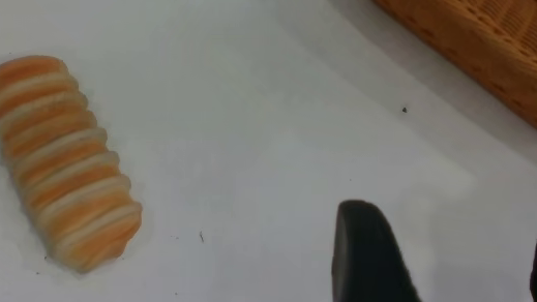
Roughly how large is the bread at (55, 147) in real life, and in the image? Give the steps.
Actual size ≈ 14.1 cm
Edge pixels: (15, 60), (106, 258)
Size in pixels = √((106 - 15)² + (258 - 60)²) = 218 px
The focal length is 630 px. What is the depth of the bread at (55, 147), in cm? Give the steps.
Distance = focal length × actual size / size in pixels = 630 × 14.1 / 218 = 40.7 cm
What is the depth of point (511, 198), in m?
0.52
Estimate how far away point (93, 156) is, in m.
0.40
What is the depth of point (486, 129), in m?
0.54
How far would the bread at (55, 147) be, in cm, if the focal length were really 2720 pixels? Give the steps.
Distance = focal length × actual size / size in pixels = 2720 × 14.1 / 218 = 175.9 cm
